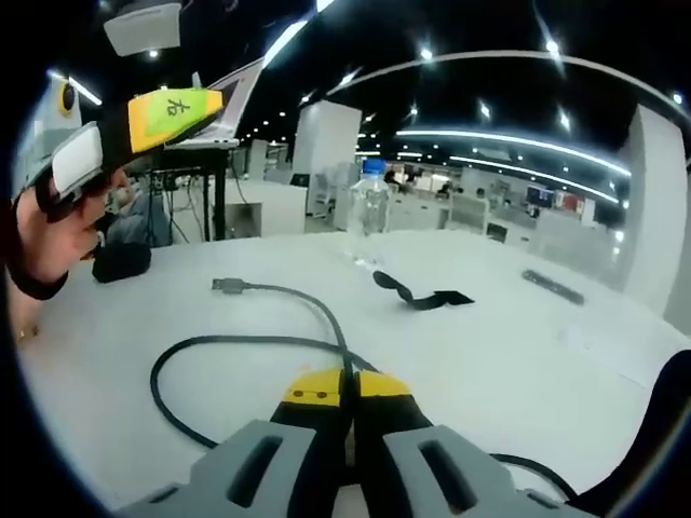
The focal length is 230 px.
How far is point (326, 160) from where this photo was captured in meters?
4.149

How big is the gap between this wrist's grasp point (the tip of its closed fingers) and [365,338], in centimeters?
4.3

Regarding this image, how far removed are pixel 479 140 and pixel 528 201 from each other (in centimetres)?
171.1

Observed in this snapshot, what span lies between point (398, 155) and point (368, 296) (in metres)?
5.227

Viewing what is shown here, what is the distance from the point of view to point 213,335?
13.9cm

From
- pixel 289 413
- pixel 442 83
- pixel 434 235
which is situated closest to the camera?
pixel 289 413

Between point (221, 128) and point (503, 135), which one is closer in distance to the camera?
point (221, 128)

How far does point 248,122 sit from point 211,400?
5.899 m

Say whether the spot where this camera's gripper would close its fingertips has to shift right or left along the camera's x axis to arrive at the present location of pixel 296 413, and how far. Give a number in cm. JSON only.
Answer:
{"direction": "left", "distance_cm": 3.2}

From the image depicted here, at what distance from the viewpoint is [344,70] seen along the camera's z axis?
276.4 centimetres

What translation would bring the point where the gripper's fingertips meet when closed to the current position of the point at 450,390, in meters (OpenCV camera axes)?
(0.049, 0.030, -0.004)

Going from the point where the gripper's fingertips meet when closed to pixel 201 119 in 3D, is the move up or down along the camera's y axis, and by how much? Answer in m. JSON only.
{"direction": "up", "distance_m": 0.120}

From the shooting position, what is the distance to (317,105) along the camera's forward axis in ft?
12.262

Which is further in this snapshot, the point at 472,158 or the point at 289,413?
the point at 472,158

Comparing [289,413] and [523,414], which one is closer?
[289,413]

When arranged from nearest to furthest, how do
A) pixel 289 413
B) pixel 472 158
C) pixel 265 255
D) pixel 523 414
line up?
pixel 289 413 → pixel 523 414 → pixel 265 255 → pixel 472 158

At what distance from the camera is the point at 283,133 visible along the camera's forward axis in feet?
14.316

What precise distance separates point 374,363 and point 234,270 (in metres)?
0.196

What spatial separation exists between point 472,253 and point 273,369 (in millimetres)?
489

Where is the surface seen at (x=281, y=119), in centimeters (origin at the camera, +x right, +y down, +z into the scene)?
(-175.5, -319.8, 428.8)

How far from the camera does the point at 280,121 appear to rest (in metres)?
4.321

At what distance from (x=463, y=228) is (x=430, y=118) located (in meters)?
3.359

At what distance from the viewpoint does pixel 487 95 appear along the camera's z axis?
2.577 metres

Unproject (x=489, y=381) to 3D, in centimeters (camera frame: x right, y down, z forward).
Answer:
(9.5, 8.8, 12.8)

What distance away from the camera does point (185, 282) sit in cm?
19.7

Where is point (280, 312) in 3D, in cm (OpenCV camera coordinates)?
(-6.7, 4.6, 18.6)

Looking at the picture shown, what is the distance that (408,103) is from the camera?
3660mm
